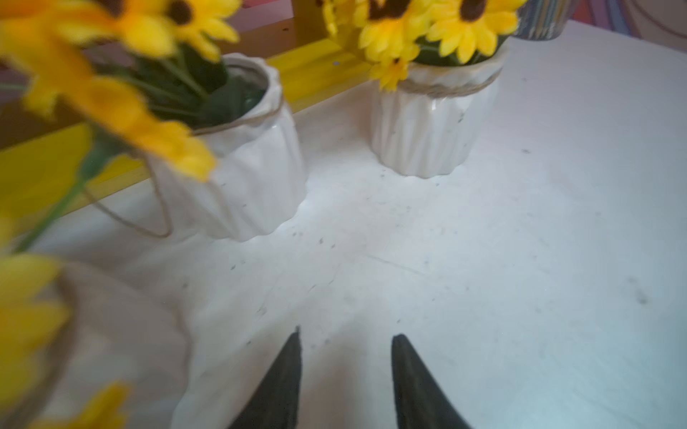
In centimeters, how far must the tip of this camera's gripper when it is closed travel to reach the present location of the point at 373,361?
4.3

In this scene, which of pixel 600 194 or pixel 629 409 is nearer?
pixel 629 409

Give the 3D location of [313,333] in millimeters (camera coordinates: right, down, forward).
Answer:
(-18, 65, 136)

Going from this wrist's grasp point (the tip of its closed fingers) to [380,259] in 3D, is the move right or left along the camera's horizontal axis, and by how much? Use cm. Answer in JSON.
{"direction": "right", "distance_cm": 2.4}

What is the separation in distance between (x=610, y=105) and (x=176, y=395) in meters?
0.419

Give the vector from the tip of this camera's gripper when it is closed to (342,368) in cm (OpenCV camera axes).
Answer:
(-0.1, 2.7, 3.1)

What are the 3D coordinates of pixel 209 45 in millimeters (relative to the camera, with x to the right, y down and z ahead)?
(-48, -55, 85)

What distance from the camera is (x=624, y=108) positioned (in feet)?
0.793

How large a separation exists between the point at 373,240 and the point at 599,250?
0.149m

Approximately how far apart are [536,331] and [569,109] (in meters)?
0.227

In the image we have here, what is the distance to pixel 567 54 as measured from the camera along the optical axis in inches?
12.04

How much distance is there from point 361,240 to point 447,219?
2.56 inches

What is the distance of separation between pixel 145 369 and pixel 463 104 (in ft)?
0.693

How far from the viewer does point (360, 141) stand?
0.223 m

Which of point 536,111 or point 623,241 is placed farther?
point 536,111

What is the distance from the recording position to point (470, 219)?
17.5 cm

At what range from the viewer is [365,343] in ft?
0.434

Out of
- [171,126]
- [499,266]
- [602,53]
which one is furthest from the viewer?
[602,53]

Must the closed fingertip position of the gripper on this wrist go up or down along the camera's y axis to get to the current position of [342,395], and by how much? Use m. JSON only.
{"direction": "down", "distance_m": 0.036}

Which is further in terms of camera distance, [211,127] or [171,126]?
[211,127]

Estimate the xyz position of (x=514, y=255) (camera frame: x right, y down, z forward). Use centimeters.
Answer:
(11.2, 2.8, 15.8)

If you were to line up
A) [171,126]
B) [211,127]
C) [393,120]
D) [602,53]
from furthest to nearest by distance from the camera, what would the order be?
[602,53] > [393,120] > [211,127] > [171,126]

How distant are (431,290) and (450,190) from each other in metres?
0.081

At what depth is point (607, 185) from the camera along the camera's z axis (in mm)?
188

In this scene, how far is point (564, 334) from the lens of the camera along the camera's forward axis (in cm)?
13.2

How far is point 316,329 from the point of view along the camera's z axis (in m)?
0.137

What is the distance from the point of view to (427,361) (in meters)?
0.127
